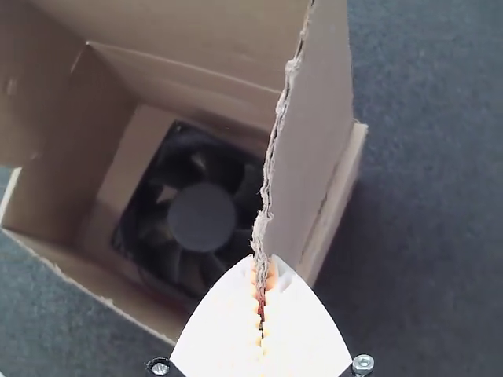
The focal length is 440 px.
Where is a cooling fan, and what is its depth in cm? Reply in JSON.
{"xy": [200, 221], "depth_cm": 25.1}
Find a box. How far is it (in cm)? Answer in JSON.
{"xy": [47, 118], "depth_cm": 22.7}
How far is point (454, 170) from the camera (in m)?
0.27
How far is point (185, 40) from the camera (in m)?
0.18
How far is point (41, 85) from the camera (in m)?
0.21
